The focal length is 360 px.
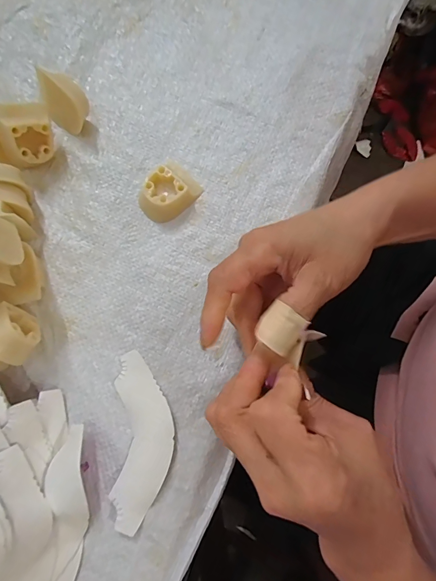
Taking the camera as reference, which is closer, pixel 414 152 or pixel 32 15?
pixel 32 15

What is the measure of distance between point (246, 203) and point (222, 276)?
0.113 m

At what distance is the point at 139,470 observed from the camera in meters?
0.248

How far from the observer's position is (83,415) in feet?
0.847

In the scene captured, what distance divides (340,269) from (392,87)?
112.0 centimetres

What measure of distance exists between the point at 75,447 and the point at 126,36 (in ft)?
1.117

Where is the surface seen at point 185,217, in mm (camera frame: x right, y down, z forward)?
(-26, -59, 289)

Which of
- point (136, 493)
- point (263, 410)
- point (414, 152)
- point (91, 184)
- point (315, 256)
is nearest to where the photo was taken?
point (263, 410)

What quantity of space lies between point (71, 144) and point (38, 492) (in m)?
0.263

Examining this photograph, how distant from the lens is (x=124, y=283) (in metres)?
0.281

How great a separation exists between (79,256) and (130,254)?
0.040 m

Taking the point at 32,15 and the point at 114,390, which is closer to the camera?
the point at 114,390

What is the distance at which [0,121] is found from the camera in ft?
0.868

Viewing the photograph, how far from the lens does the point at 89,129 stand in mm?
307

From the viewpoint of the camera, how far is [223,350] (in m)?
0.267

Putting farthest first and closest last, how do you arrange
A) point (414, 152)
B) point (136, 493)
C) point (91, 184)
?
1. point (414, 152)
2. point (91, 184)
3. point (136, 493)

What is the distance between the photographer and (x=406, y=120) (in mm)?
1064

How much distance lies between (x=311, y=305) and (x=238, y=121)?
187 millimetres

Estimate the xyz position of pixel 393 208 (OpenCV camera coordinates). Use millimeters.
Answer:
(107, -50, 219)

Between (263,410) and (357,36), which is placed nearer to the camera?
(263,410)

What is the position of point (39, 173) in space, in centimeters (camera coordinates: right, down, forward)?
(-14.7, -9.6, 29.8)

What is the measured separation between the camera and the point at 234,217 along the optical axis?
288mm

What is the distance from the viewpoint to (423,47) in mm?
1017
